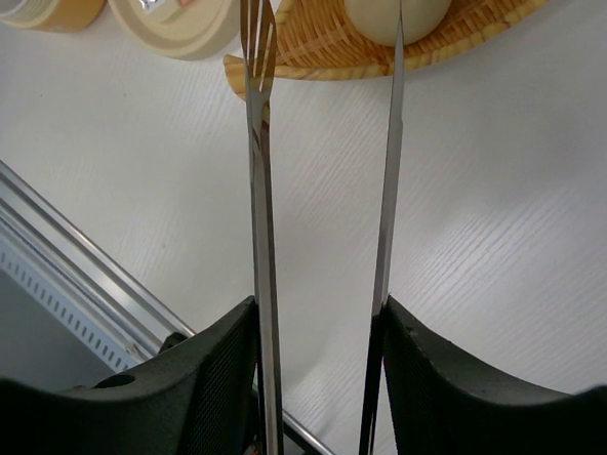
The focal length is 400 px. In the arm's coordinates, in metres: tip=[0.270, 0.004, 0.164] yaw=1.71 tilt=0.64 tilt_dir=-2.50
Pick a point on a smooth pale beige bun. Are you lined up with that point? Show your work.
Smooth pale beige bun: pixel (374, 17)
Where the gripper would land if it went straight down: (390, 216)
Gap right in the image ≈ -0.009 m
Gap up in the image ≈ 0.116 m
Image right, in the arm's axes = (cos(yaw), sin(yaw)) = (cos(1.71), sin(1.71)) = (-0.139, 0.990)
Image up, in the arm's axes = (-sin(yaw), cos(yaw)) = (-0.990, -0.139)
Move = gap right × image right + gap up × image up = -0.009 × (-0.139, 0.990) + 0.116 × (-0.990, -0.139) = (-0.114, -0.025) m
Target = tip + move = (0.270, 0.004) + (-0.114, -0.025) = (0.156, -0.021) m
Length of the move = √((-0.114)² + (-0.025)²) = 0.117 m
Lined up (within 0.02 m)? 0.117 ≥ 0.02, so no
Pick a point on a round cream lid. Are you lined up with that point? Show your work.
Round cream lid: pixel (186, 30)
Where the gripper would land if it went straight down: (390, 216)
Gap right in the image ≈ -0.153 m
Gap up in the image ≈ 0.123 m
Image right, in the arm's axes = (cos(yaw), sin(yaw)) = (cos(1.71), sin(1.71)) = (-0.139, 0.990)
Image up, in the arm's axes = (-sin(yaw), cos(yaw)) = (-0.990, -0.139)
Move = gap right × image right + gap up × image up = -0.153 × (-0.139, 0.990) + 0.123 × (-0.990, -0.139) = (-0.101, -0.169) m
Target = tip + move = (0.270, 0.004) + (-0.101, -0.169) = (0.169, -0.165) m
Length of the move = √((-0.101)² + (-0.169)²) = 0.197 m
Lined up (within 0.02 m)? 0.197 ≥ 0.02, so no
